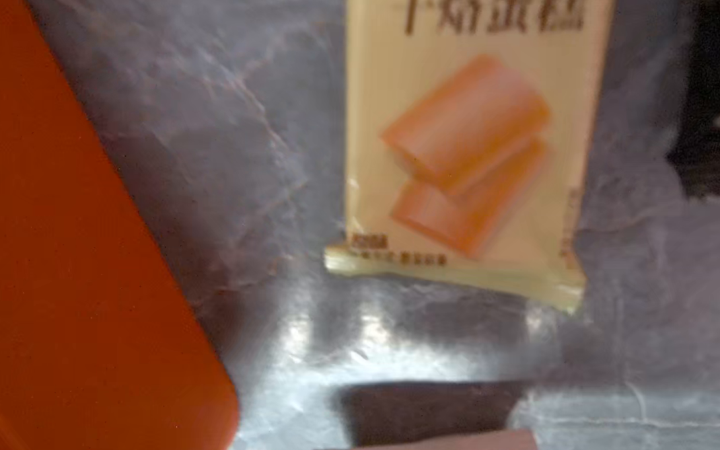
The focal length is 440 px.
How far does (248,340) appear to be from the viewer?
11.8 centimetres

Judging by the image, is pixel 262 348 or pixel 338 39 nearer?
pixel 338 39

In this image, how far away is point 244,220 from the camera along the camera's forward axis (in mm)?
109

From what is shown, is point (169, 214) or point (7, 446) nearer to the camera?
point (7, 446)

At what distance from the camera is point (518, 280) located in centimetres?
9.0

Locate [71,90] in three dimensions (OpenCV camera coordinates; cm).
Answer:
(-6.6, -2.8, 10.5)

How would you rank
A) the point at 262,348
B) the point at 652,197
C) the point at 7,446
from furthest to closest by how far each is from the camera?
the point at 262,348 > the point at 652,197 > the point at 7,446

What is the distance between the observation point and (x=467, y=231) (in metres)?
0.086

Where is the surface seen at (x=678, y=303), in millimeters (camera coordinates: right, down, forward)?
(72, 17, 99)

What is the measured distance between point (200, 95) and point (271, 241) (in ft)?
0.112

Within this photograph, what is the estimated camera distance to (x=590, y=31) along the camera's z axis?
0.243 feet

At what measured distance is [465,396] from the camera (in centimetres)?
11.4

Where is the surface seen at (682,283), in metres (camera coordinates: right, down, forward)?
(0.072, 0.012, 0.098)

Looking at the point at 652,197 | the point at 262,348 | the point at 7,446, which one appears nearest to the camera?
the point at 7,446

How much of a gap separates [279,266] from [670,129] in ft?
0.292

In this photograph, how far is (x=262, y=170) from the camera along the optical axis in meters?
0.105

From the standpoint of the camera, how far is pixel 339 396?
0.119m

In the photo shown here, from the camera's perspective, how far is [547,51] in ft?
0.250

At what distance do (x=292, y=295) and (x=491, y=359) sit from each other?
0.172 ft

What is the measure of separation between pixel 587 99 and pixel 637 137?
0.023 meters

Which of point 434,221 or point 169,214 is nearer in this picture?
point 434,221

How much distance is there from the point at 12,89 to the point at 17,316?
0.043 metres

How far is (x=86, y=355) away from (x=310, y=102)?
6.5cm
